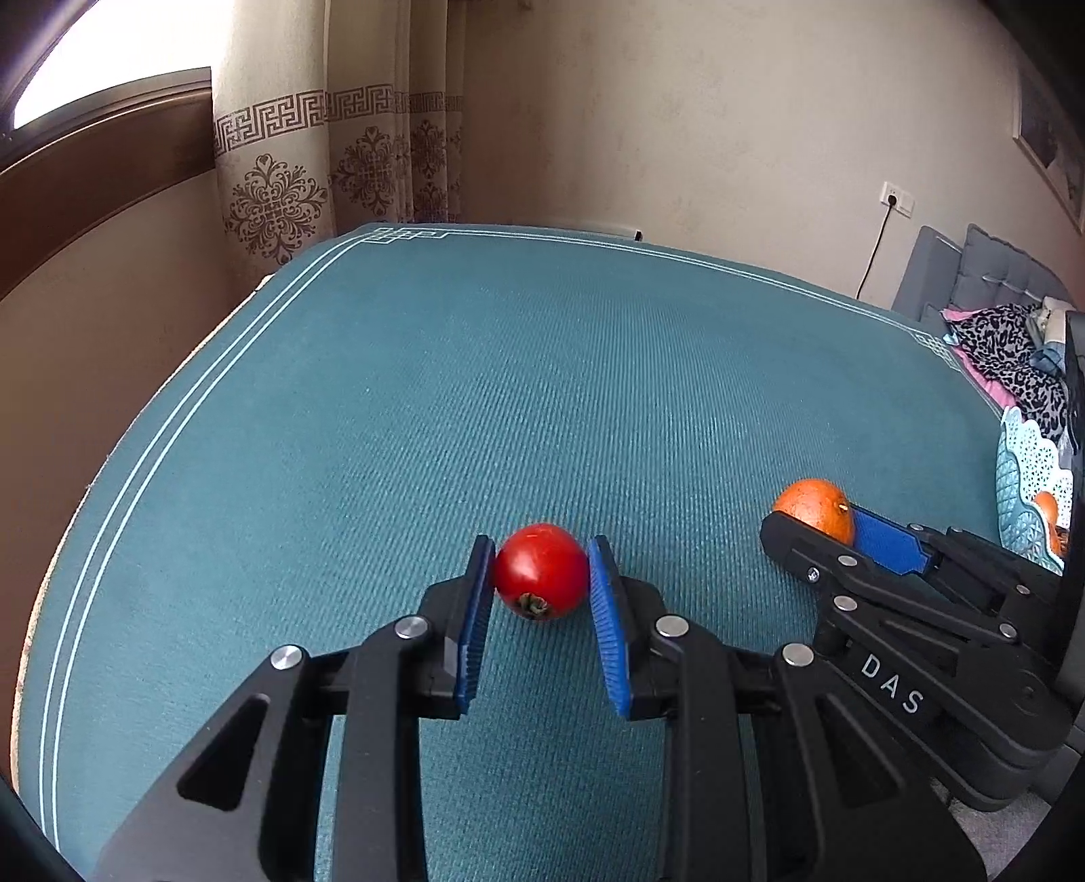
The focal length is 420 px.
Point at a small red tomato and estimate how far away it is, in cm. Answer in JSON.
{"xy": [540, 570], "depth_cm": 11.2}
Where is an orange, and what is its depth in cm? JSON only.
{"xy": [812, 501], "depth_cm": 13.9}
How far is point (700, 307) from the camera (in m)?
0.294
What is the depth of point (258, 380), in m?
0.196
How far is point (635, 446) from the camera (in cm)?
18.8
